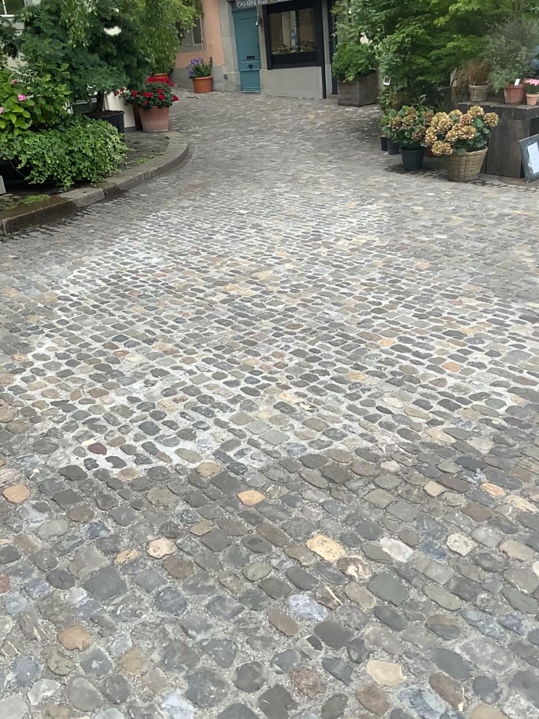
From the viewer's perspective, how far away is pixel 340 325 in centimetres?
396

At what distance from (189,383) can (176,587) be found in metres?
1.39

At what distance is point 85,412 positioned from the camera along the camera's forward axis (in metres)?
3.12

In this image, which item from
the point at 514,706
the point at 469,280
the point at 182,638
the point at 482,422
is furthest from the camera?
the point at 469,280

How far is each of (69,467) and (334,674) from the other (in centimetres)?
138

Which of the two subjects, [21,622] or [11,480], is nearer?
[21,622]

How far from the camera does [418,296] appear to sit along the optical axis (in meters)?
4.35

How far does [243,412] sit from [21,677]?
149cm

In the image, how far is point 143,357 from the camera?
144 inches

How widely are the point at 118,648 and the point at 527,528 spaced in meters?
1.35

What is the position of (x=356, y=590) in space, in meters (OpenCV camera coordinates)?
(0.26, 0.69, 2.07)

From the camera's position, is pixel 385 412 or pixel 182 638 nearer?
pixel 182 638

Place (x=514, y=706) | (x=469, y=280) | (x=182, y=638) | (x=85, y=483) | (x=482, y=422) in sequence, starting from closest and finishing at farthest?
(x=514, y=706)
(x=182, y=638)
(x=85, y=483)
(x=482, y=422)
(x=469, y=280)

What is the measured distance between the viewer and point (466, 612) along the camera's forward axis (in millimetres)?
1977

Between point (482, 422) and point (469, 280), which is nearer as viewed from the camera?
point (482, 422)

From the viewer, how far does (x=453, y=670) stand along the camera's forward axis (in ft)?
5.91

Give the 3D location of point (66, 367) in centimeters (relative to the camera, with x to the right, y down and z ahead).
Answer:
(-106, 4, 358)

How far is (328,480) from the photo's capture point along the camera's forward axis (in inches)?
102

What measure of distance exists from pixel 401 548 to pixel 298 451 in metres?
0.67

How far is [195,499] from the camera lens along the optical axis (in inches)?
98.5

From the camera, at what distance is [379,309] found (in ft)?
13.7

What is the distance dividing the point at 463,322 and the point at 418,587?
2.16m

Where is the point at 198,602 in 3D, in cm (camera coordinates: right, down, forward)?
(-21, 71, 204)
